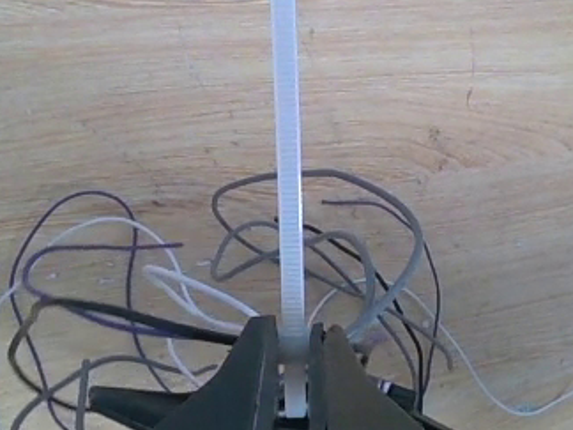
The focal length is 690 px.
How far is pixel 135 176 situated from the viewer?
0.38 m

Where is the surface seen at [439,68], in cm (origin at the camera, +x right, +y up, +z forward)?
(10.3, 9.8, 47.1)

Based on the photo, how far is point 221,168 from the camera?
0.40 meters

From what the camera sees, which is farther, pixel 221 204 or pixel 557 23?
pixel 557 23

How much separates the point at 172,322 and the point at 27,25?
0.18 m

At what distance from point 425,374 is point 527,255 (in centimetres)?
11.4

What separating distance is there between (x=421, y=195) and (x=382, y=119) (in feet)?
0.18

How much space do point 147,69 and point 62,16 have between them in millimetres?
53

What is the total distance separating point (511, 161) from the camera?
472 mm

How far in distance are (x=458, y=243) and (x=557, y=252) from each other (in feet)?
0.26

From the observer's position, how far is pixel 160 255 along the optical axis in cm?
37.2

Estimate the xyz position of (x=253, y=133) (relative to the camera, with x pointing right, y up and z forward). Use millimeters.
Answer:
(-19, 47, 410)

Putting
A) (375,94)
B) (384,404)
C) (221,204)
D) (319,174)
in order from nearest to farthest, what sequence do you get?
(384,404)
(221,204)
(319,174)
(375,94)

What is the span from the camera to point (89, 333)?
348mm

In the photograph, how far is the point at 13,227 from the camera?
0.35m

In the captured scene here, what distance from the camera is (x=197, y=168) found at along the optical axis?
392 millimetres

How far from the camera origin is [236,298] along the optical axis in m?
0.38

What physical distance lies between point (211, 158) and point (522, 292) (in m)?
0.22

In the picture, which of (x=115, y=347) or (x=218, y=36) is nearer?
(x=115, y=347)

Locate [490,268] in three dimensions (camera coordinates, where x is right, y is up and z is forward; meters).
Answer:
(0.132, -0.034, 0.444)

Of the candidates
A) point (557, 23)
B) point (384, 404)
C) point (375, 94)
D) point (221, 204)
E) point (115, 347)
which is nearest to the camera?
point (384, 404)

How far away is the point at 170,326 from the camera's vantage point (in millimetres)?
363

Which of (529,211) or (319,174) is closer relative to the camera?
(319,174)
